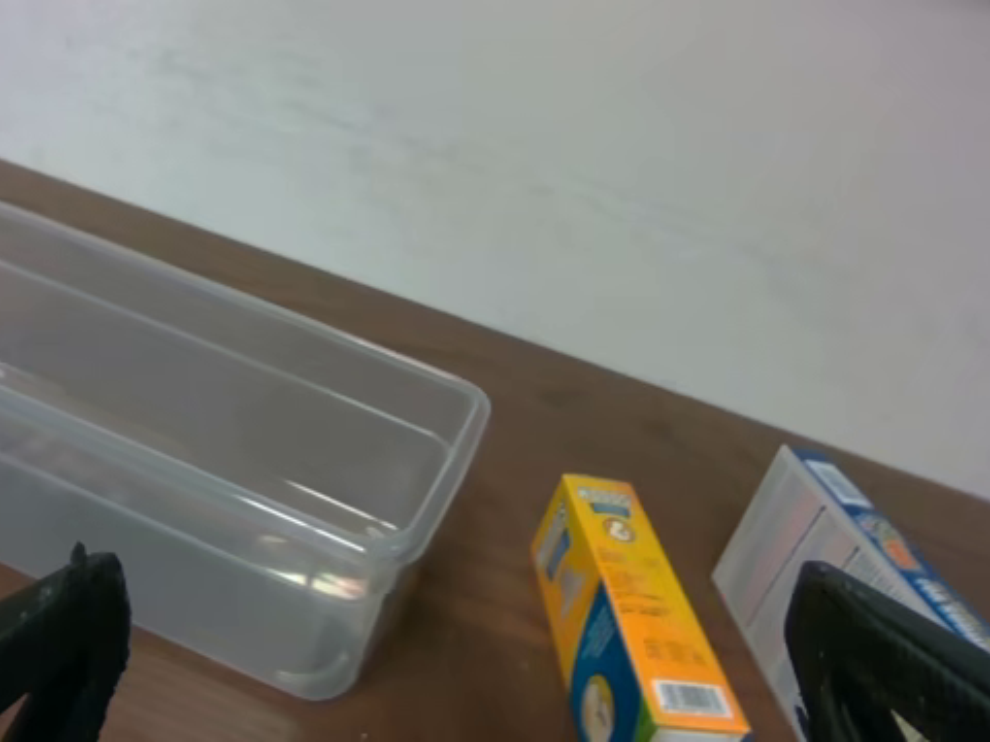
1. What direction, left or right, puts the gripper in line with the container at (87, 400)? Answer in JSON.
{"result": "left"}
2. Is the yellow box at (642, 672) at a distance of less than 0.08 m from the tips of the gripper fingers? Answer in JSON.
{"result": false}
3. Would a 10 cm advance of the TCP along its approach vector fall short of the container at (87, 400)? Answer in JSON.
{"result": true}
